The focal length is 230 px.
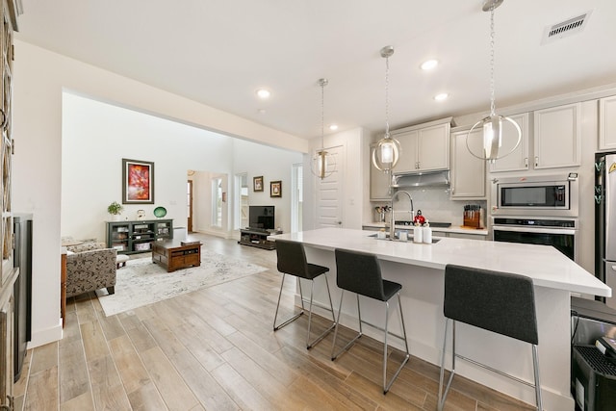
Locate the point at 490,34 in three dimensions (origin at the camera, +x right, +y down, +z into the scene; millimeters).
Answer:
(1477, -1387, 1899)

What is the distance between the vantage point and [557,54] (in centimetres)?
215

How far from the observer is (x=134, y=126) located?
6160 millimetres

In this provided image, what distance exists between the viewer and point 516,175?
3.03m

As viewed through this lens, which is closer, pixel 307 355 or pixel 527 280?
pixel 527 280

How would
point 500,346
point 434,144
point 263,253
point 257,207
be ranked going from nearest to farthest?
point 500,346 < point 434,144 < point 263,253 < point 257,207

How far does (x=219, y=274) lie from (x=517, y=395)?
12.7 feet

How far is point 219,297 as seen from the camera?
10.2 feet

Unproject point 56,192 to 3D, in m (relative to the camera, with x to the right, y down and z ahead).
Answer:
(-2.33, -0.12, 2.17)

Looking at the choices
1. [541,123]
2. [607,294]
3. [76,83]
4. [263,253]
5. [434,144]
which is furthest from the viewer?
[263,253]

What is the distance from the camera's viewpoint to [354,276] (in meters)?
1.75

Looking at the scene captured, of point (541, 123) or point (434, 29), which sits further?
point (541, 123)

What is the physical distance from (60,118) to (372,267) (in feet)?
10.1

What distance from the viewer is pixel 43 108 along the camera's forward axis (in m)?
2.10

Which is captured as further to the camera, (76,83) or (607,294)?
(76,83)

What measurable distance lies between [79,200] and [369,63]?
22.0ft

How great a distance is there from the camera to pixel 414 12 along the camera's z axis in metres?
1.70

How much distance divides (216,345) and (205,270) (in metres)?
2.43

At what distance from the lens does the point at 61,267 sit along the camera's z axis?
230 centimetres

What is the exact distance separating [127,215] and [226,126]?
4427 millimetres

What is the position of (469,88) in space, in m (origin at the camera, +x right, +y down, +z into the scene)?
(1.93, -1.40, 2.80)

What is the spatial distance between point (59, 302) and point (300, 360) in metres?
2.29

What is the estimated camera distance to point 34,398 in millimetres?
1522
